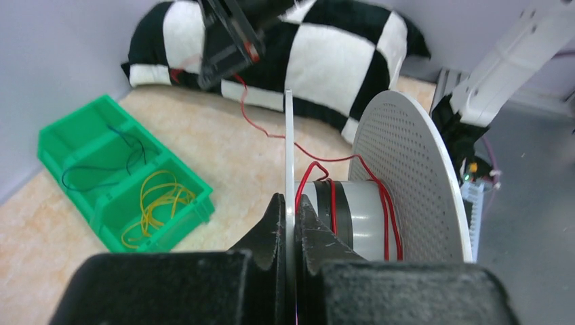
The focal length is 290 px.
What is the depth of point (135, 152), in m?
0.597
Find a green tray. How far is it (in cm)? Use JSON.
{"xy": [116, 157], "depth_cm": 57.3}
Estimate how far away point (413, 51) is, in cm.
74.2
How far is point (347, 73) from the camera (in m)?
0.549
